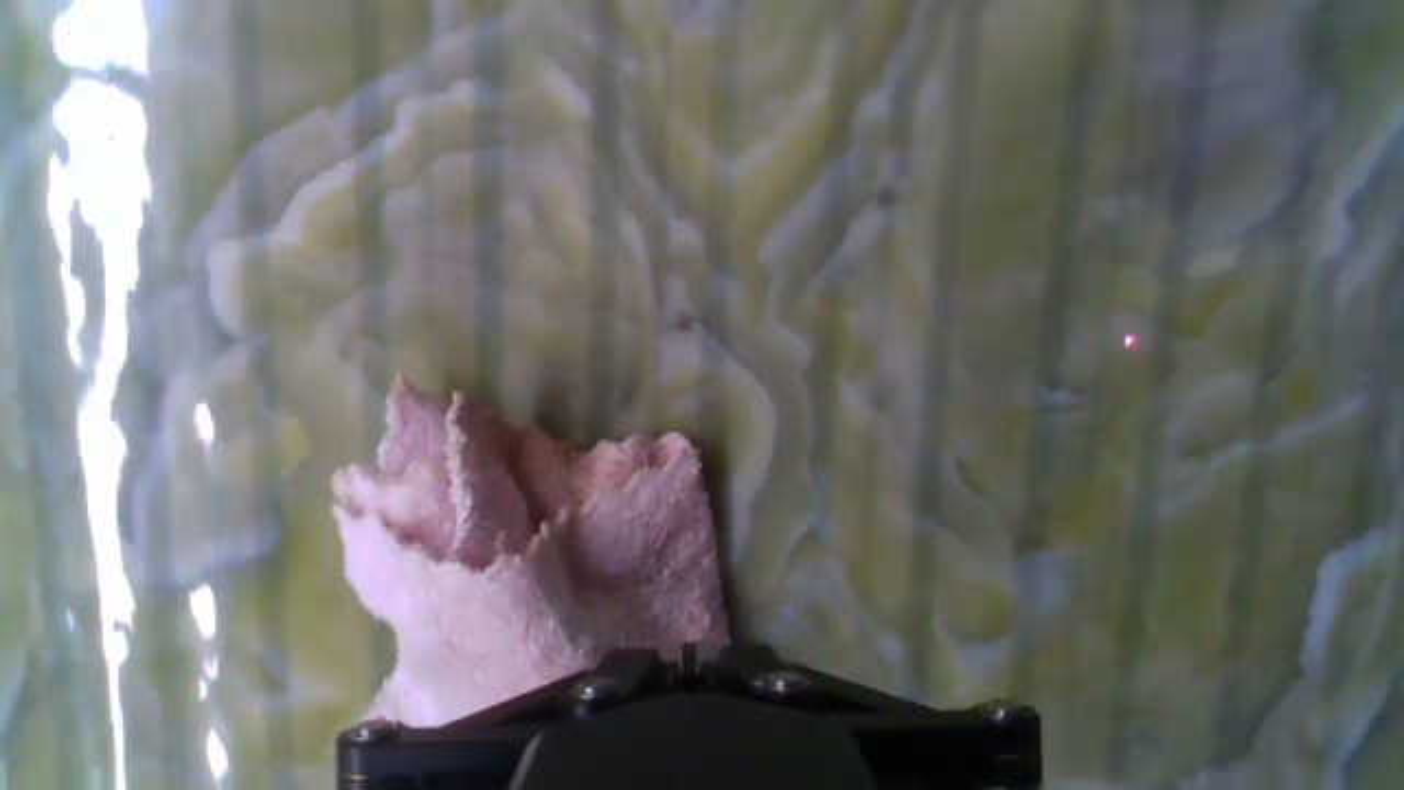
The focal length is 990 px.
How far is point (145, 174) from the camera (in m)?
0.336
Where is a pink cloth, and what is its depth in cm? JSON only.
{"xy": [529, 545], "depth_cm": 29.4}
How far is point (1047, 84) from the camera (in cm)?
33.4
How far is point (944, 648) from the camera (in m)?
0.371
